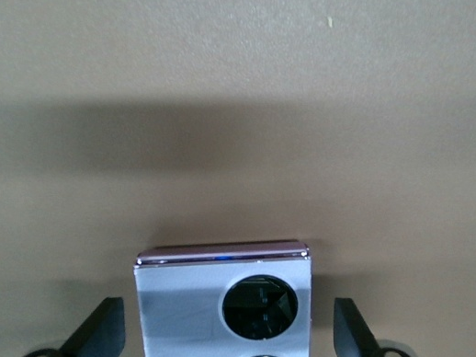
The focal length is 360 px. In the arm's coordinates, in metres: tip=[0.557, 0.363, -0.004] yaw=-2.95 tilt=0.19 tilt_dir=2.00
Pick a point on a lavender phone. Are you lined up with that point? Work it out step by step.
Lavender phone: at (221, 316)
Where the gripper would land: (229, 306)
Error right in the picture ≈ -0.003 m
Error up in the picture ≈ 0.005 m (measured parallel to the ground, though from here the point appears below the landing spot)
Picture right, in the arm's axes = (cos(yaw), sin(yaw)) = (cos(-2.95), sin(-2.95)) = (-0.982, -0.190)
Picture up, in the arm's axes = (-sin(yaw), cos(yaw)) = (0.190, -0.982)
Move = error right · picture right + error up · picture up = -0.003 · (-0.982, -0.190) + 0.005 · (0.190, -0.982) = (0.004, -0.004) m
Goal = tip + move = (0.557, 0.363) + (0.004, -0.004) = (0.561, 0.359) m
Distance to move = √(0.004² + (-0.004)²) = 0.006 m
Lined up (within 0.02 m)? 0.006 < 0.02, so yes
